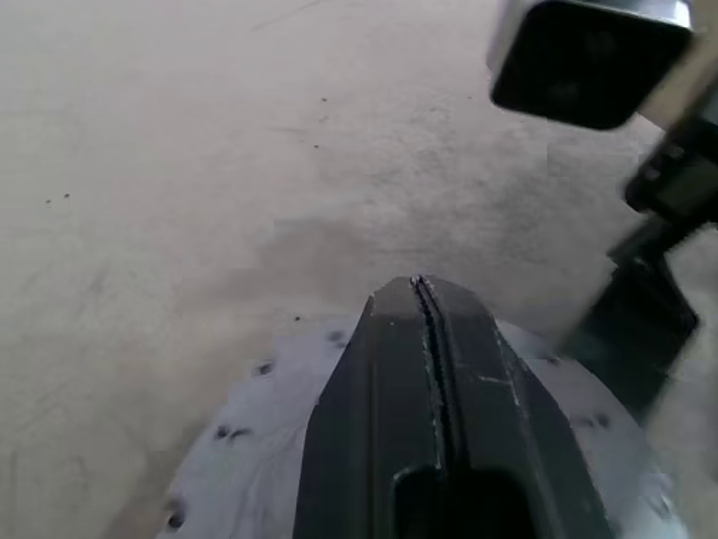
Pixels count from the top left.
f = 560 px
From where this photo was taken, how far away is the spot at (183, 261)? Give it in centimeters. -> 18.1 centimeters
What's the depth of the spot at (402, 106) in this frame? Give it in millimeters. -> 275 millimeters
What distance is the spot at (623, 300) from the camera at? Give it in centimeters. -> 16.6 centimeters
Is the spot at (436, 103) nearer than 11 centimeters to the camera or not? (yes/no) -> no
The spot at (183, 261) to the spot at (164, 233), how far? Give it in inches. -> 0.6 inches
